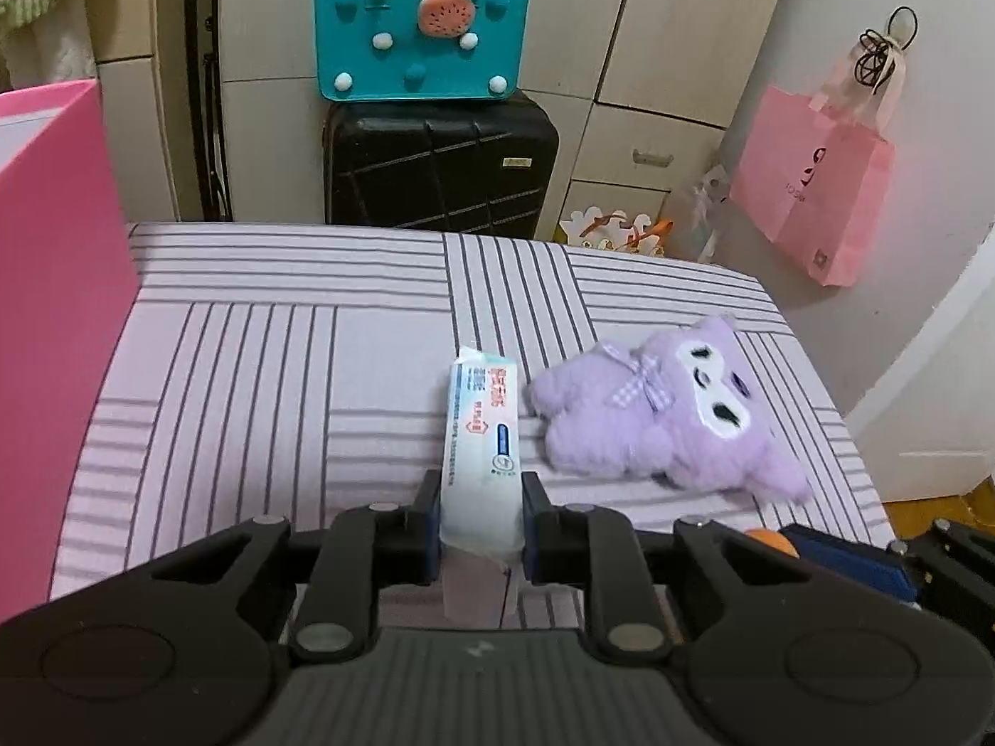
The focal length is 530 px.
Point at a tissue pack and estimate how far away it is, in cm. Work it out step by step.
Position in the image: (482, 439)
Edge pixels: (444, 456), (519, 456)
Size in pixels = 519 − 444 = 75 px
Physical size ≈ 2.2 cm
Distance from the camera = focal length × physical size / size in pixels = 530 × 2.2 / 75 = 15.5 cm
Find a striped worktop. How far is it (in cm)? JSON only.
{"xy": [272, 363], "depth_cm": 21.5}
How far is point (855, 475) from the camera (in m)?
0.234
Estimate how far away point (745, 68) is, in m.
0.904
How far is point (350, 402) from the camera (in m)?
0.210
